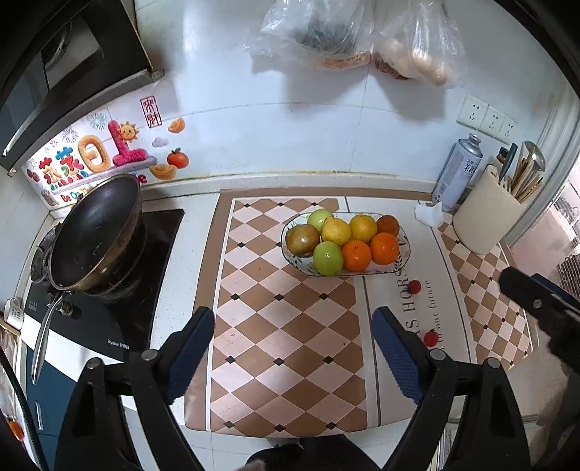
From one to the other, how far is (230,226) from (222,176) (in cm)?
14.7

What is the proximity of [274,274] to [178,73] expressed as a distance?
46.3 centimetres

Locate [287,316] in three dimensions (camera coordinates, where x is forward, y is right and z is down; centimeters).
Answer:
(38.1, -0.8, 12.3)

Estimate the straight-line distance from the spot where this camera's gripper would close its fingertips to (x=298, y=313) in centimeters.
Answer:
26.8

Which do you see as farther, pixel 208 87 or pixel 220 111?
pixel 220 111

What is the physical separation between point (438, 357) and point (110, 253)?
1.408 ft

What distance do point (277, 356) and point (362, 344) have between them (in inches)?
5.82

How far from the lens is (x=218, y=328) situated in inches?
14.37

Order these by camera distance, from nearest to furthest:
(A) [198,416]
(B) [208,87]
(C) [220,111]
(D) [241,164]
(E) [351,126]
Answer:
(A) [198,416]
(B) [208,87]
(C) [220,111]
(E) [351,126]
(D) [241,164]

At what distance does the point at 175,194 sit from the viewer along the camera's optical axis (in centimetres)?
55.8

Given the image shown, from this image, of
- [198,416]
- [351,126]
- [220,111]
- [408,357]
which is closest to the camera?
[408,357]

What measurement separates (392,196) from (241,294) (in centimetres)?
46.5

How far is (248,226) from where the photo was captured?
49.7cm

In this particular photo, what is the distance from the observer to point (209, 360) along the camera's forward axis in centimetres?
33.0

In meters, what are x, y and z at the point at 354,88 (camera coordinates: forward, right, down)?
(0.355, 0.126, -0.321)

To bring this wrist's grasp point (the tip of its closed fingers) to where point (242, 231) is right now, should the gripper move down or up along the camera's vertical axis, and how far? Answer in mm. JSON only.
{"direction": "up", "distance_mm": 69}

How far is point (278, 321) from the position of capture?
375 millimetres

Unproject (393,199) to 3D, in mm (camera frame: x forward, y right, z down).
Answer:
(554, 279, -130)

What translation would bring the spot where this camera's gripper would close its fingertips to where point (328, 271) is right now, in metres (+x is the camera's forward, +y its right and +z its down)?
(0.248, 0.064, 0.009)

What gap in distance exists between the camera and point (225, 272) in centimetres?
43.0

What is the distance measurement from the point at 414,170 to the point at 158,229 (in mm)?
703

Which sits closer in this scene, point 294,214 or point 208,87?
point 208,87

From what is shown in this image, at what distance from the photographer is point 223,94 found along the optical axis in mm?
359

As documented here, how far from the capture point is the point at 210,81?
12.98 inches

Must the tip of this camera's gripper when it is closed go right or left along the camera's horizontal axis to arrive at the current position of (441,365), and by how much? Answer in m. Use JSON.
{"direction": "right", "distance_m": 0.056}

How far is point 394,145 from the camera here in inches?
18.42

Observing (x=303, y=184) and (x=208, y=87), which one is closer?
(x=208, y=87)
